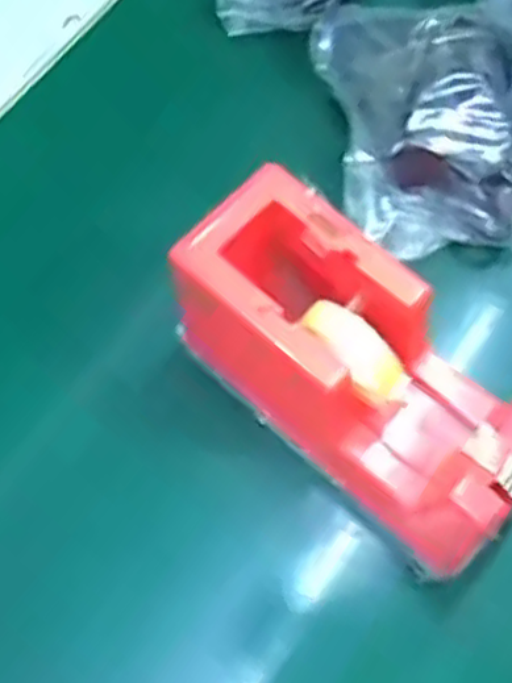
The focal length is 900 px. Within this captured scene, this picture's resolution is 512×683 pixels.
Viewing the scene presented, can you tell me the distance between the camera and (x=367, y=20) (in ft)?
1.195

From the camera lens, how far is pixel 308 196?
281mm

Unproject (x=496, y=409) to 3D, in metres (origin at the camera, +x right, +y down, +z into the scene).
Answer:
(0.080, 0.023, 0.297)

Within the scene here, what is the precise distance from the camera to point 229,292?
0.895 ft

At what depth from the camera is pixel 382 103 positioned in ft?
1.150

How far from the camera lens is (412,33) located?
362 mm

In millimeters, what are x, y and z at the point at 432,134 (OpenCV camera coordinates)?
(68, -80, 339)

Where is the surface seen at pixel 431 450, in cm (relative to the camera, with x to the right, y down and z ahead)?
(5.8, 3.6, 29.8)

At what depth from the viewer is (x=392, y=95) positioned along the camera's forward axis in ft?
1.142

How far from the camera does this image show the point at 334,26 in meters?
0.372

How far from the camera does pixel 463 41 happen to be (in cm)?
35.7

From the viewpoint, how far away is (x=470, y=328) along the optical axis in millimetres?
435
